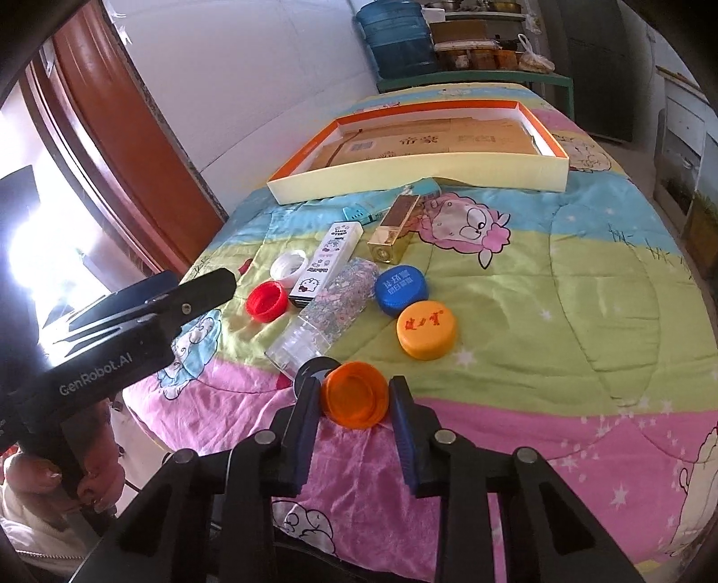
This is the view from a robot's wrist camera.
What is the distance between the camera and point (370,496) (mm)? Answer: 101 mm
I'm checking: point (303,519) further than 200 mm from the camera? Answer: no
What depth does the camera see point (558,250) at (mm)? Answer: 144 mm
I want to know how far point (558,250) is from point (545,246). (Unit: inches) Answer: 0.4 in
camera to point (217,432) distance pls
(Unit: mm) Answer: 143 mm
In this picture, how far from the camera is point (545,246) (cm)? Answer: 14.9 cm
